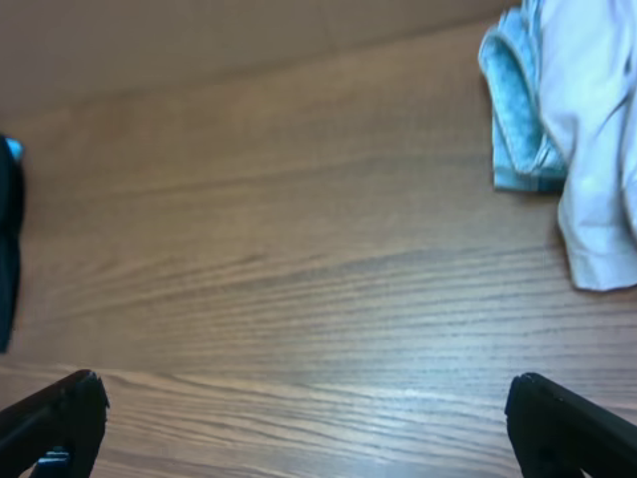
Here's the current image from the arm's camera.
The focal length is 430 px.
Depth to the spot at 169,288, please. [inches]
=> 17.9 in
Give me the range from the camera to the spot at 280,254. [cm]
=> 42.8 cm
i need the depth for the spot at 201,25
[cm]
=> 47.6 cm
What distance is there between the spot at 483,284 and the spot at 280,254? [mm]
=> 189 mm
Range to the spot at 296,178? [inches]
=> 18.0 in
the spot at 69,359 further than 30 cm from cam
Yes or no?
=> yes
